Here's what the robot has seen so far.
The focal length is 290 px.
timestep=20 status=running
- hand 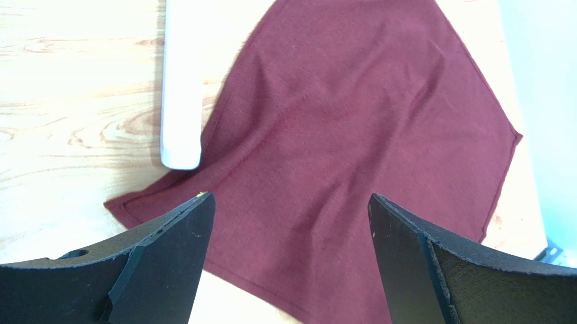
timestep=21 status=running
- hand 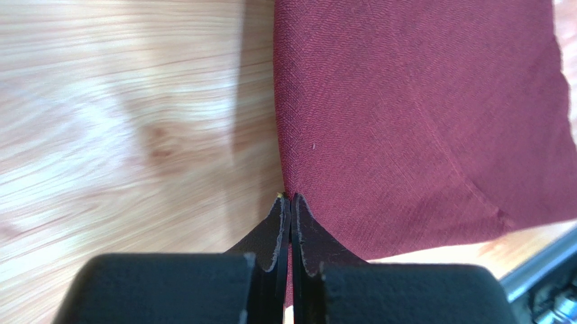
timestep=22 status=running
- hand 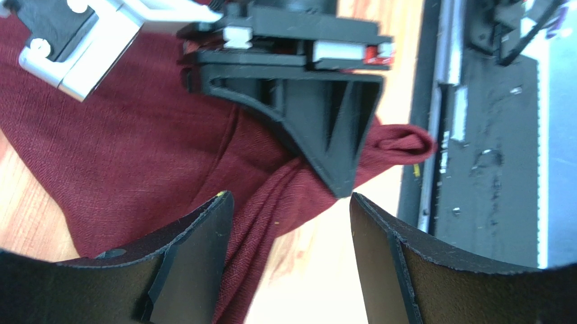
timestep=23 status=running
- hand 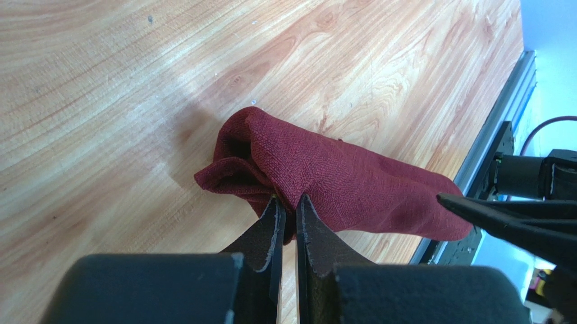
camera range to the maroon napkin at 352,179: 161 millimetres
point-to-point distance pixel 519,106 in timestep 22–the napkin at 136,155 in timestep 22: 356 millimetres
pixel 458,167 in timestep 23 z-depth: 387 millimetres
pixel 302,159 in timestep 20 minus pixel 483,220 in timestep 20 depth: -167 millimetres
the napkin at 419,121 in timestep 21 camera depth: 213 millimetres
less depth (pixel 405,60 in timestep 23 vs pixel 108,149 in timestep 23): pixel 108,149 in timestep 23
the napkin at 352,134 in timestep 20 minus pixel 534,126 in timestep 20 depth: -217 millimetres
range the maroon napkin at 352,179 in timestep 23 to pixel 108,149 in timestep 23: 119 millimetres
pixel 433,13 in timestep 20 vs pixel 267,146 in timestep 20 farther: pixel 433,13 in timestep 20
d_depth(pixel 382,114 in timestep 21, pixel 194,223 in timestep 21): 29 millimetres
